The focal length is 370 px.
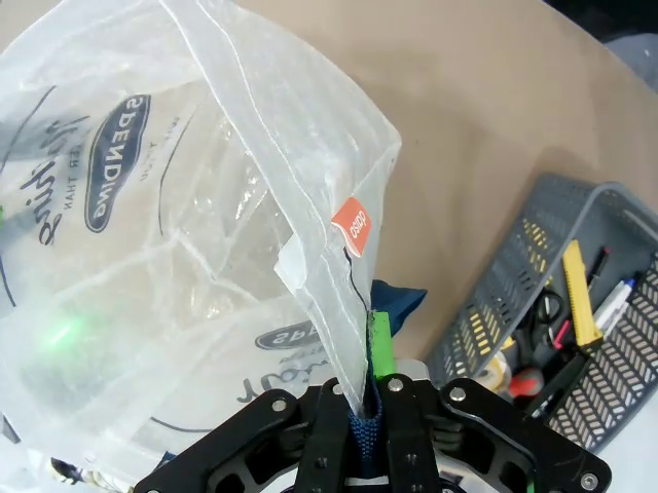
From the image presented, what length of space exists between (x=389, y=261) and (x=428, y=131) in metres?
0.14

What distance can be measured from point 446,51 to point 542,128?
0.407ft

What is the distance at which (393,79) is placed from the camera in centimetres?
34.4

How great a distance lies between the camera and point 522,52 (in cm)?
30.3

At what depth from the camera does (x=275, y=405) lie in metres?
0.09

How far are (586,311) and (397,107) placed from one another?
0.31 m

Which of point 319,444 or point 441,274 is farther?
point 441,274

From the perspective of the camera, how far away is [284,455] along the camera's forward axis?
0.09m

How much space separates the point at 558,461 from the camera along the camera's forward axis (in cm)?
6.2

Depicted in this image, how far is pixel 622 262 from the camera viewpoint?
328 millimetres

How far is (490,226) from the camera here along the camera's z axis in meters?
0.36

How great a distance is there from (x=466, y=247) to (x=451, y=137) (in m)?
0.12

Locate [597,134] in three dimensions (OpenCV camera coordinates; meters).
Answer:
(0.289, -0.130, 0.305)

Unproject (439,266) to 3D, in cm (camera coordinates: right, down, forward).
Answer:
(12.4, 1.0, 38.6)

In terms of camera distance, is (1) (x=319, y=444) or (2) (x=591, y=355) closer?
(1) (x=319, y=444)

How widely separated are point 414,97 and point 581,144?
0.18 m

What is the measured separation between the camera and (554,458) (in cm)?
6.3

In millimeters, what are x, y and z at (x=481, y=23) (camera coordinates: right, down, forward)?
(160, -236, 303)

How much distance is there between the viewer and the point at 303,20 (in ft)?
1.13

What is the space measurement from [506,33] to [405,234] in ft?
0.79
